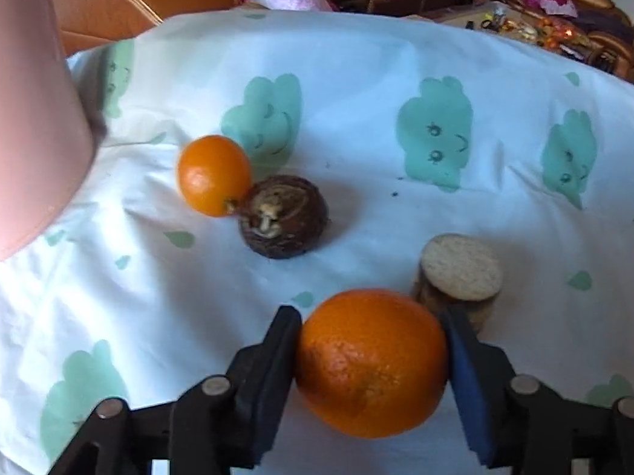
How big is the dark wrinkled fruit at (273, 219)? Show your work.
Real size ≈ 3.8 cm
Opposite edges: (241, 233), (324, 200)
Size in pixels = sqrt((324 - 241)^2 + (233 - 200)^2) = 89 px
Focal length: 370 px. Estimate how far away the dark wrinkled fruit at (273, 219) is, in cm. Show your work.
Distance = focal length * real size / size in pixels = 370 * 3.8 / 89 = 15.8 cm
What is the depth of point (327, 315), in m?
0.100
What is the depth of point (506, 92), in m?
0.197
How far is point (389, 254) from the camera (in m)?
0.165
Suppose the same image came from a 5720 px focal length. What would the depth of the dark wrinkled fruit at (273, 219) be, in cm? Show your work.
Distance = focal length * real size / size in pixels = 5720 * 3.8 / 89 = 244.2 cm
